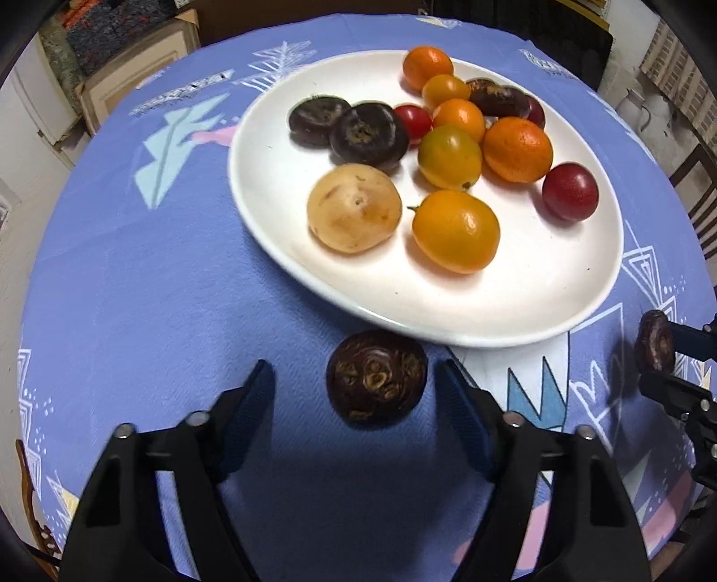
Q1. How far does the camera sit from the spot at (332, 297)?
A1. 3.7 inches

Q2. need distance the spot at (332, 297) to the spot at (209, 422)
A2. 2.3 inches

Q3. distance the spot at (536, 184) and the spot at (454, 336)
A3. 5.6 inches

